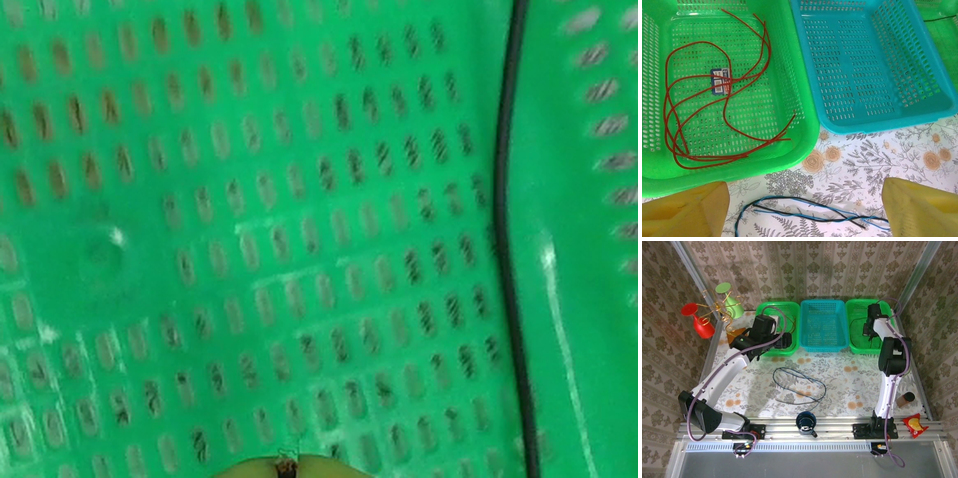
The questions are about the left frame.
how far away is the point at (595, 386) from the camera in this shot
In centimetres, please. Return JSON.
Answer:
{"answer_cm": 14.3}
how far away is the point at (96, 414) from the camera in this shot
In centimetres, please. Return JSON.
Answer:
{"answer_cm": 12.5}
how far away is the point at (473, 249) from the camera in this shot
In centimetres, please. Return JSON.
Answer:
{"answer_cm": 14.2}
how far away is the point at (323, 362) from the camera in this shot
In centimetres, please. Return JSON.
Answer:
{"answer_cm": 13.5}
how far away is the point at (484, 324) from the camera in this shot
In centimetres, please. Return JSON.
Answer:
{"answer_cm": 14.2}
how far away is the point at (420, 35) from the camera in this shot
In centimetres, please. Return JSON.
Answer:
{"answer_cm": 14.1}
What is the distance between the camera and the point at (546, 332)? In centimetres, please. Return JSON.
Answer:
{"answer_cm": 14.4}
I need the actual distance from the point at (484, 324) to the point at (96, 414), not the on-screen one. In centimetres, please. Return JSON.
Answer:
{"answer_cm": 8.4}
